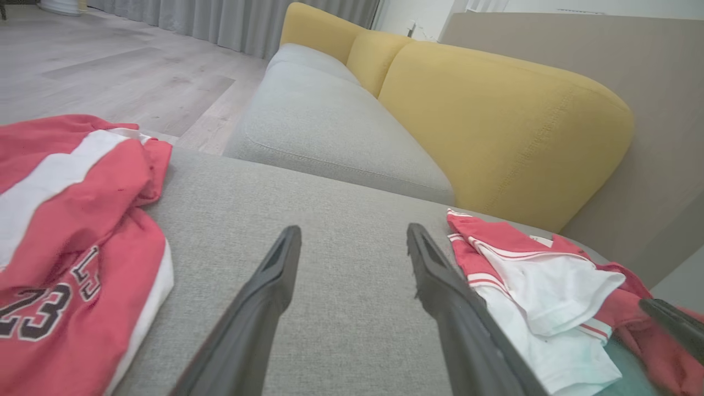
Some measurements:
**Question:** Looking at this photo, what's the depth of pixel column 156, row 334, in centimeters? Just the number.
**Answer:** 15.8

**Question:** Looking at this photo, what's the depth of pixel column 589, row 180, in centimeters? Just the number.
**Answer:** 64.2

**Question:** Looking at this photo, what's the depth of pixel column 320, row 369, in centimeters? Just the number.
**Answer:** 17.4

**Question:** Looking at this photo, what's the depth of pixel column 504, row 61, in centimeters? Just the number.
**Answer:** 74.3

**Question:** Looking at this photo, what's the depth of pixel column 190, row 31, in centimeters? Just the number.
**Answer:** 289.4

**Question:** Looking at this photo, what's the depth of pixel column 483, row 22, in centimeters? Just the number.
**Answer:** 129.7

